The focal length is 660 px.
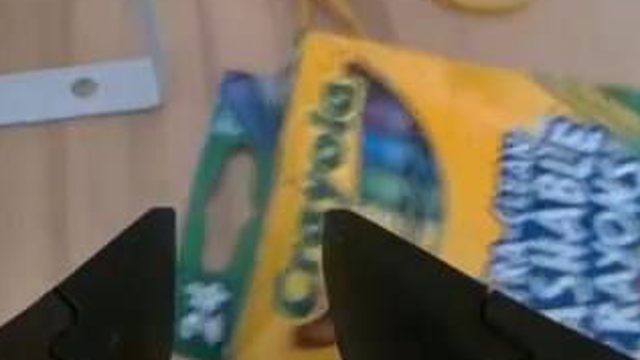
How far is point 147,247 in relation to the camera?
0.087 m

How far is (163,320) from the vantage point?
8.8 cm

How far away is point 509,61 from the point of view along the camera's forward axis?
17.7 centimetres

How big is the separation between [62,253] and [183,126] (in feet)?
0.142

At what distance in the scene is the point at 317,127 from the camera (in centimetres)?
13.6

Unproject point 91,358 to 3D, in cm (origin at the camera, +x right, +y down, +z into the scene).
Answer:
(-2.1, 1.7, 6.0)

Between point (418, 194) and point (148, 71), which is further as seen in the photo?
point (148, 71)

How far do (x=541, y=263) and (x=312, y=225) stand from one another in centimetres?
4.5

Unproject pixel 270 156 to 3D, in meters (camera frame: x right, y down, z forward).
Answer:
(-0.013, -0.006, 0.160)

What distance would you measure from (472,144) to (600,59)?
5.9cm

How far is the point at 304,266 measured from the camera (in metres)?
0.125

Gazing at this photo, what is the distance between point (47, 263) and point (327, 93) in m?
0.075

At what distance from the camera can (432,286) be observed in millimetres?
81

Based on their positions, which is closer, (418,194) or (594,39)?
(418,194)

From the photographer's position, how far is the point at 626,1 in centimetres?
18.7

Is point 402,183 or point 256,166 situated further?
point 256,166

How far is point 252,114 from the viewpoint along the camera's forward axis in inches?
6.51
